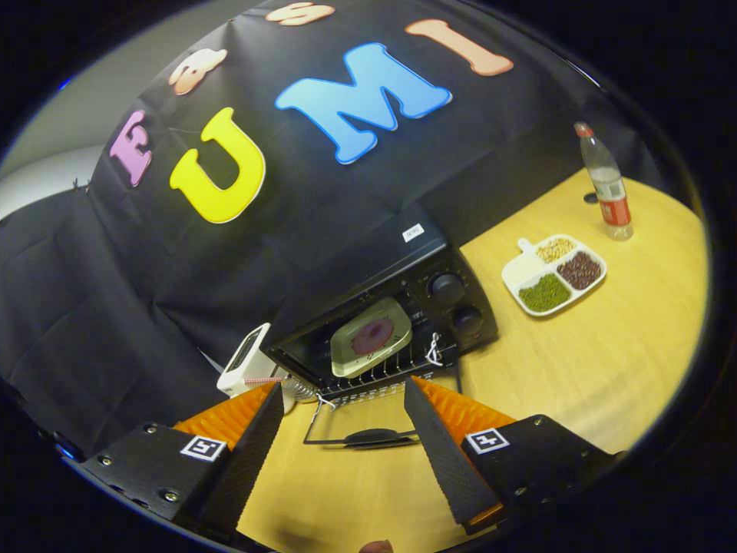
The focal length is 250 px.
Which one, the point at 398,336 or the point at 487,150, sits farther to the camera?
the point at 487,150

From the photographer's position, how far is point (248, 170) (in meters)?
0.514

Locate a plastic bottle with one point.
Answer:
(604, 184)

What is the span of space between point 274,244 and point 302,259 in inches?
3.54

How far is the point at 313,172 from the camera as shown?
0.516 meters

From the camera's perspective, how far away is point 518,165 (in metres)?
0.454

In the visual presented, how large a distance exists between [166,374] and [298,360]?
36.98 inches

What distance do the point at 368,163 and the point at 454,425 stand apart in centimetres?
54.8

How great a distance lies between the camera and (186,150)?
19.16 inches

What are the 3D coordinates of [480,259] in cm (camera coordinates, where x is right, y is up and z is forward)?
(25.6, 4.3, 52.0)

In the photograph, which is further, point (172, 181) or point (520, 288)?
point (172, 181)

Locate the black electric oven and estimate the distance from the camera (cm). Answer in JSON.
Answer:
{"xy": [416, 257], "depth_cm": 27.7}

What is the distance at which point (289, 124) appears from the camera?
45.4 centimetres

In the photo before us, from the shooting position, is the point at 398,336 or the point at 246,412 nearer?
the point at 246,412

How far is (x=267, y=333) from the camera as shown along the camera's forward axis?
39.4 centimetres

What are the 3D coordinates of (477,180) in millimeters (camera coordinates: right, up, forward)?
(259, 249, 491)

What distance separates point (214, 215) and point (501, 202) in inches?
29.95

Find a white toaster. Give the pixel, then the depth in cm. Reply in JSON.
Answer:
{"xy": [243, 356], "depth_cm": 46.4}

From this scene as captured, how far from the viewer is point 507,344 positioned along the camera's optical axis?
305mm

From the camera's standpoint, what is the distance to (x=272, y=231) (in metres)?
0.599
